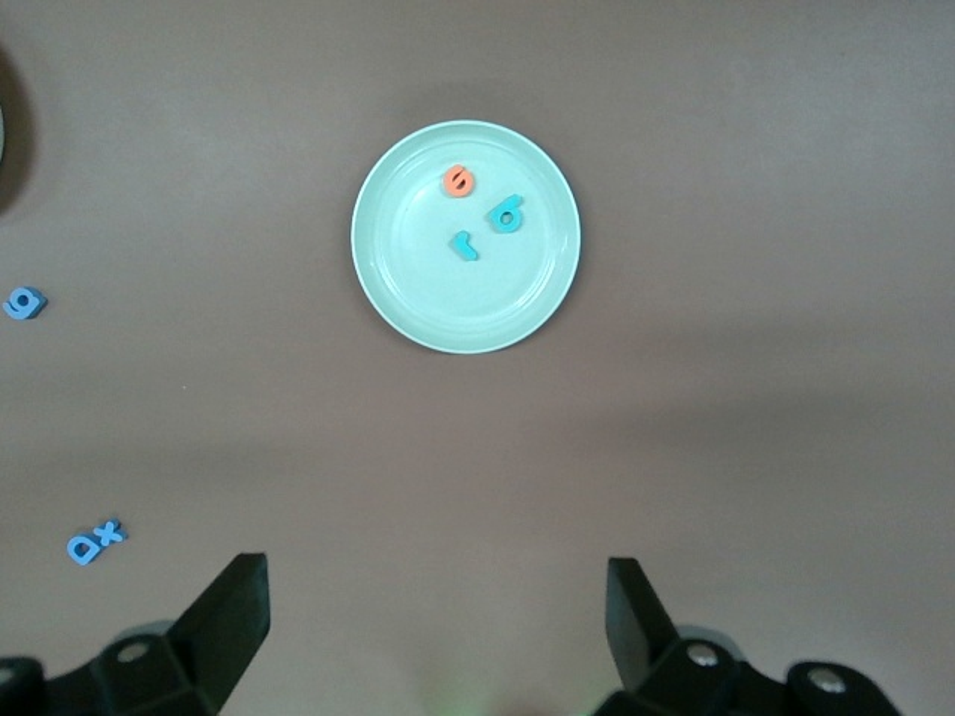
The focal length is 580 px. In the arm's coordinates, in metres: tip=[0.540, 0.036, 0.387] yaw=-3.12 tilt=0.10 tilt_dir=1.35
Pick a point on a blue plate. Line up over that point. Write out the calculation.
Blue plate: at (469, 272)
Going straight down, the gripper lands at: (475, 336)
Offset right in the image ≈ -0.005 m
Offset up in the image ≈ 0.058 m
Image right, in the arm's axes = (cos(yaw), sin(yaw)) = (cos(-3.12), sin(-3.12)) = (-1.000, -0.022)
Image up, in the arm's axes = (-sin(yaw), cos(yaw)) = (0.022, -1.000)
Move = offset right × image right + offset up × image up = -0.005 × (-1.000, -0.022) + 0.058 × (0.022, -1.000) = (0.006, -0.058) m
Goal = tip + move = (0.540, 0.036) + (0.006, -0.058) = (0.546, -0.022) m
Length of the move = √(0.006² + (-0.058)²) = 0.058 m
Lined up before moving (within 0.02 m)? 0.058 ≥ 0.02, so no
